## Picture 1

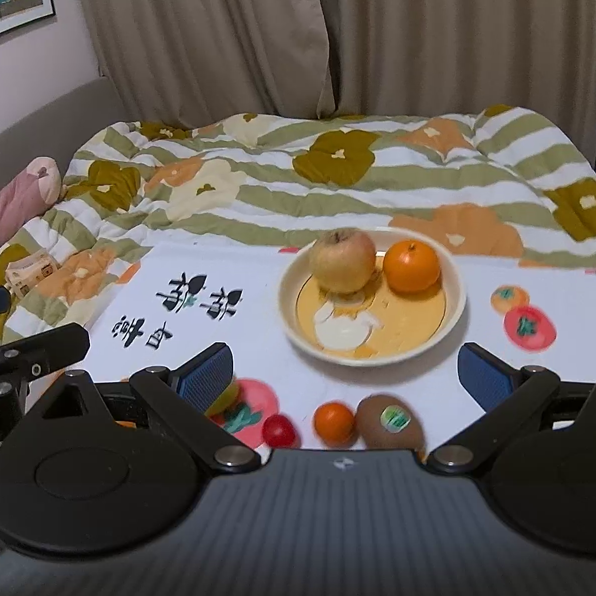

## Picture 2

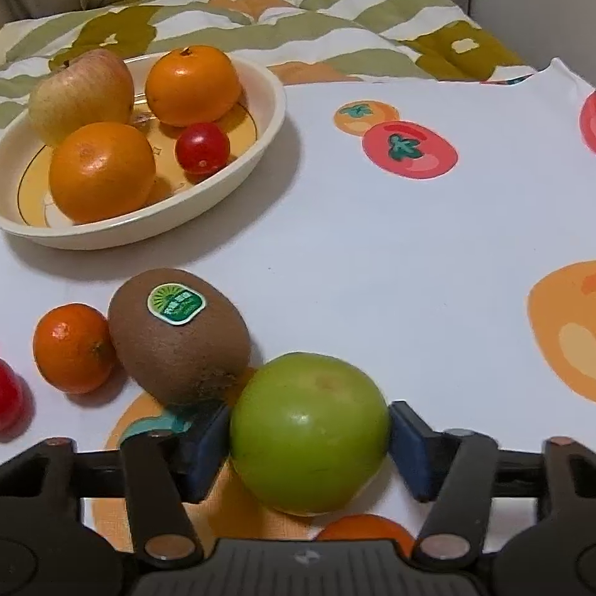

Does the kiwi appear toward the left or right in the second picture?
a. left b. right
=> a. left
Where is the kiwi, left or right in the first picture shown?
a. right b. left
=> a. right
